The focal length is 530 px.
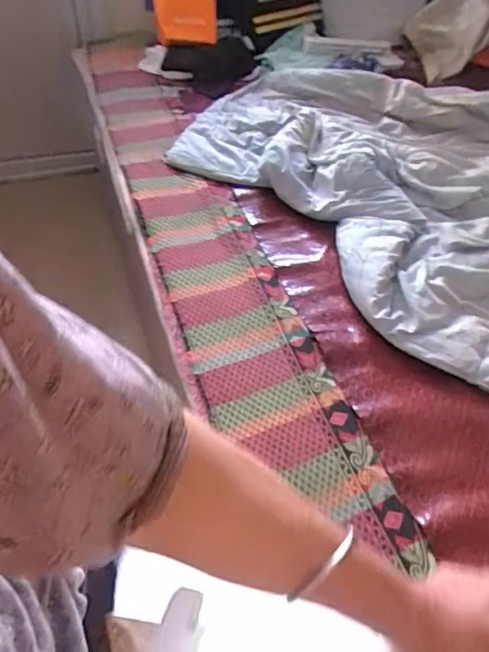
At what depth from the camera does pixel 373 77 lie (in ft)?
4.635

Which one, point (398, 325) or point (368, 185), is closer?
point (398, 325)

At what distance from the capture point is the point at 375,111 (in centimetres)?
142.3

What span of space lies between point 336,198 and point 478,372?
1.538 feet

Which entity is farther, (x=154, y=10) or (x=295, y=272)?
(x=154, y=10)

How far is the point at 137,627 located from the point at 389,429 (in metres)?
0.600

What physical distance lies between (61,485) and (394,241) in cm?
91.3

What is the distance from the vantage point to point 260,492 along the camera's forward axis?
0.318 meters

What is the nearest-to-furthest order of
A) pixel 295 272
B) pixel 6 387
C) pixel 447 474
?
pixel 6 387 → pixel 447 474 → pixel 295 272

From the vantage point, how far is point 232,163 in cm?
121.4

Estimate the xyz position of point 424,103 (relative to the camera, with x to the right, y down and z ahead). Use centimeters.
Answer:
(47.5, -58.7, 136.0)

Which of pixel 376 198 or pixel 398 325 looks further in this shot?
pixel 376 198

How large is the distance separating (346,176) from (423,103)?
0.424 meters

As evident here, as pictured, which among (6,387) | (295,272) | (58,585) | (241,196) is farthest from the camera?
(241,196)

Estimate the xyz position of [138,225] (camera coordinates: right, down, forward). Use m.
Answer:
(-0.224, -0.213, 1.111)

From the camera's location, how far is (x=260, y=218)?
1.154 metres

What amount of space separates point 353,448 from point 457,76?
139.7 centimetres

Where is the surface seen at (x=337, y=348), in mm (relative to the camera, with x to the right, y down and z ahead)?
(165, 39, 930)

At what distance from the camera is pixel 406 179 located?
3.873 feet

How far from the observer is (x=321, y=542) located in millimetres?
328

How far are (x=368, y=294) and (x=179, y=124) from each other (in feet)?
2.562

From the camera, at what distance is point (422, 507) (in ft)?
2.459

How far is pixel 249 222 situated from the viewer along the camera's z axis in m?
1.153
